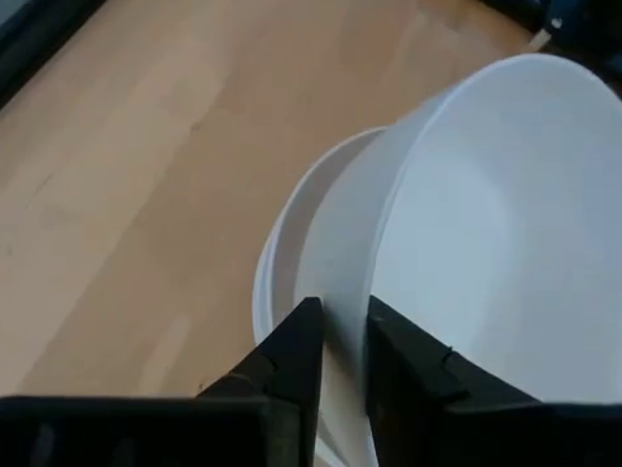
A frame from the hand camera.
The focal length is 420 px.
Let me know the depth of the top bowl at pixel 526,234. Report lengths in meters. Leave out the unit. 0.190
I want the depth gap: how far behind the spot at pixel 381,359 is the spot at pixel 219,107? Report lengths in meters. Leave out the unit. 0.200
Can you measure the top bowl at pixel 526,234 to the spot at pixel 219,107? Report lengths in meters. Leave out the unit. 0.198
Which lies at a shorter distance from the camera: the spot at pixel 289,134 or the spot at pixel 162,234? spot at pixel 162,234
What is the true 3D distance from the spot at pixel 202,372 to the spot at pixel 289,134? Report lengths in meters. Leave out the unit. 0.162
